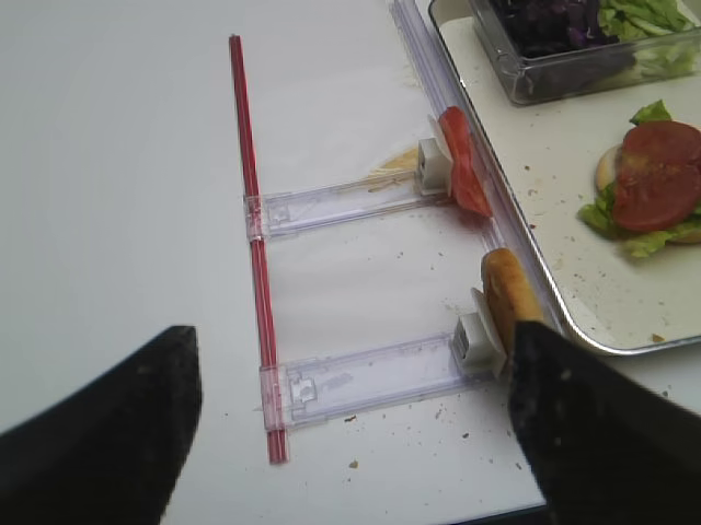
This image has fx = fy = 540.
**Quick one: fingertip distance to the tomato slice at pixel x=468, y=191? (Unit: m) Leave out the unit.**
0.258

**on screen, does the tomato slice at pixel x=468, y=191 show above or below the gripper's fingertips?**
above

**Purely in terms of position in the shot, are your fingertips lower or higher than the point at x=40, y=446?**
higher

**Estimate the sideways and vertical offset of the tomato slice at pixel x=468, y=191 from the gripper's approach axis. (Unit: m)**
0.080 to the right; 0.033 down

